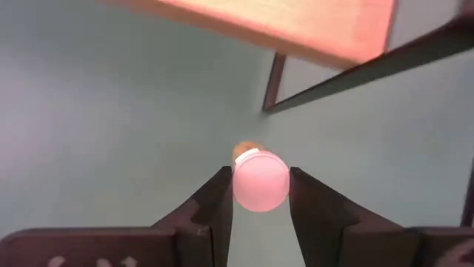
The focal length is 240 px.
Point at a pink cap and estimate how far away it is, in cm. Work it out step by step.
Location: (260, 182)
Edges: (260, 211), (262, 150)
Size in the image = √((262 − 260)² + (211 − 150)²) = 61 px
Actual size ≈ 2.7 cm
Distance = focal length × actual size / size in the image = 240 × 2.7 / 61 = 10.6 cm
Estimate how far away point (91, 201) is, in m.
0.196
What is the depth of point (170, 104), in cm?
20.8
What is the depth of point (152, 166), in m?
0.204
